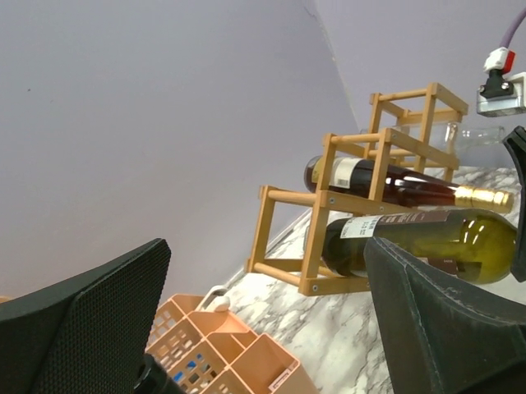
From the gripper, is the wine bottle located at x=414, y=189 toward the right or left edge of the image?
Right.
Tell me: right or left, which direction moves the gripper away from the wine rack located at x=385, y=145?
Left.
